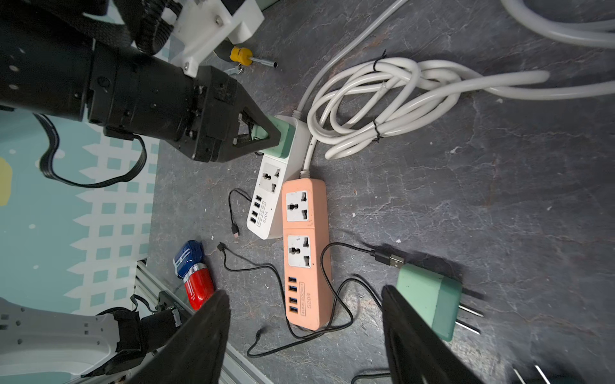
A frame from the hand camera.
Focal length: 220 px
Input: Where in the image do you see an orange power strip, and how far from the camera (in centimetres)? Write "None" for anything that's not in the picture.
Output: <304, 249>, 25cm
Input: Let me know the depth of the white power strip. A rough figure will do. Answer in a sentence. Write "None" for anything that's not in the picture.
Output: The distance between the lens and the white power strip is 30cm.
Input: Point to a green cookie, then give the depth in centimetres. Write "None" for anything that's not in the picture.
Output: None
